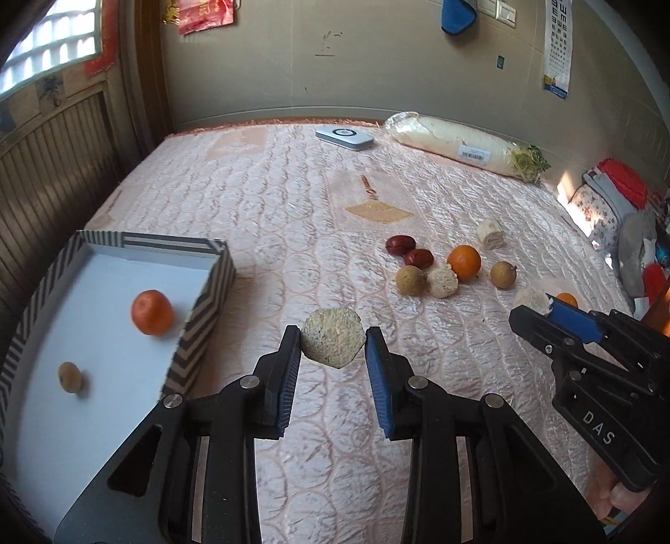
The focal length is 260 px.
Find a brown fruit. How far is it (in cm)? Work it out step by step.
Position in the image: (398, 244)
Edges: (385, 245), (415, 245)
Apparent size = 415 − 385 = 30 px
True size ≈ 2.8 cm
Distance from the camera = focal length × true size / apparent size = 260 × 2.8 / 30 = 24.3 cm
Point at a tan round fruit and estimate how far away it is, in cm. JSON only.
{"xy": [503, 274], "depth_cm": 20.1}
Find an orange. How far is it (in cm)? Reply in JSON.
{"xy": [152, 314], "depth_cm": 14.7}
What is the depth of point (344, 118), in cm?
52.3
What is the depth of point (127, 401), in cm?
12.5
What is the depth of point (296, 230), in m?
0.247
